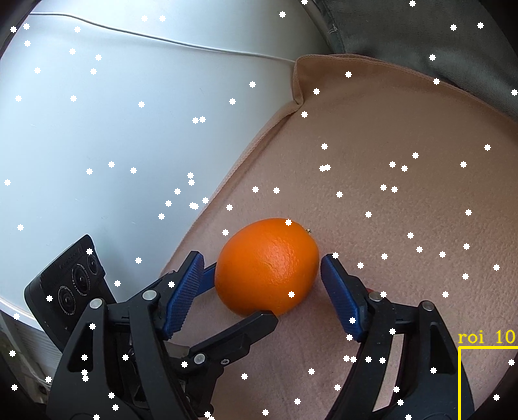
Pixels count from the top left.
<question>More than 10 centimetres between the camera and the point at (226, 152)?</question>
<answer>yep</answer>
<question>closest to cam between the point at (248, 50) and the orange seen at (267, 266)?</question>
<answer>the orange seen at (267, 266)</answer>
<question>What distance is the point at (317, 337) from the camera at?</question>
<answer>11.1 centimetres</answer>
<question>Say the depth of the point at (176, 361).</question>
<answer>7.6 centimetres</answer>
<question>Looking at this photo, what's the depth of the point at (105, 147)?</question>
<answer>13.4 centimetres</answer>
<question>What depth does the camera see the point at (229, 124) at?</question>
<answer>19.6 centimetres</answer>
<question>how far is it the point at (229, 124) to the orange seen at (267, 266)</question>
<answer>15.2 centimetres</answer>
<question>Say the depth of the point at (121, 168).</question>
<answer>15.3 centimetres</answer>
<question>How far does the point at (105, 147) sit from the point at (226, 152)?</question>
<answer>12.8 centimetres</answer>
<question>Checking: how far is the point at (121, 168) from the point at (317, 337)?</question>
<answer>21.5 centimetres</answer>
